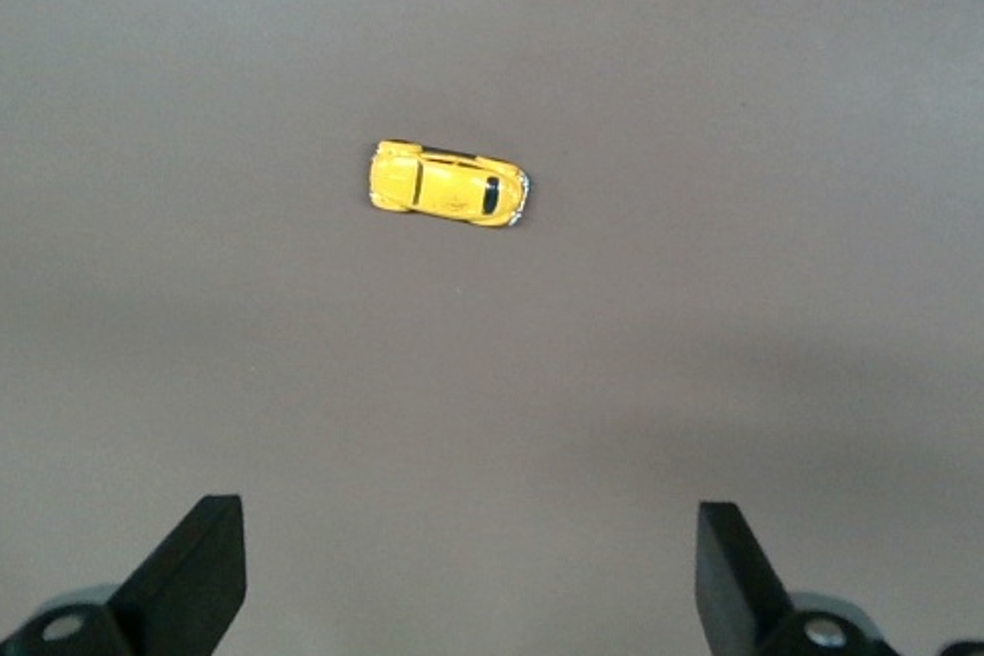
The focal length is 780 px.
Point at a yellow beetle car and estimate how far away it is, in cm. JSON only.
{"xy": [414, 178], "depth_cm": 51.7}
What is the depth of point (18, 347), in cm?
58.2
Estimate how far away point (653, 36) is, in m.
0.530
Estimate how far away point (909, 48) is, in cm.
52.6
